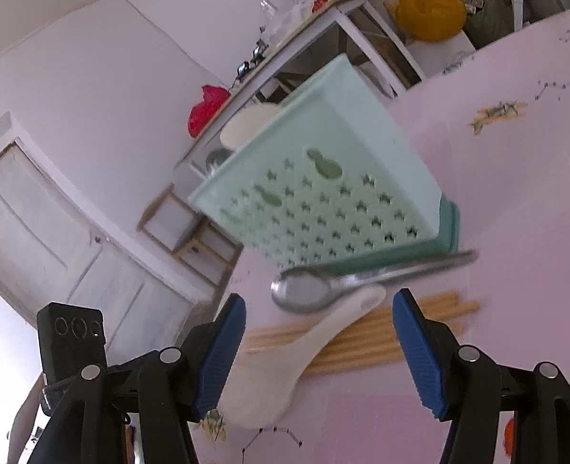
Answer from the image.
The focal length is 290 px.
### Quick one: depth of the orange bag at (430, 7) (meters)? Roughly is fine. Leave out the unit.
1.0

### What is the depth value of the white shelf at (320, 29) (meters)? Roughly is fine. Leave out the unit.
0.8

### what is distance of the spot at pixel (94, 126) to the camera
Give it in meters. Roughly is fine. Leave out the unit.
1.7

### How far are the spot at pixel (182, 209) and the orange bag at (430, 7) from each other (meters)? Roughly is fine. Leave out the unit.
2.0

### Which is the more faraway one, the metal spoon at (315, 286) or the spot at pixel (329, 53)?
spot at pixel (329, 53)

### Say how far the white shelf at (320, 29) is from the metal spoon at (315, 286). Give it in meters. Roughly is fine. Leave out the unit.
0.9

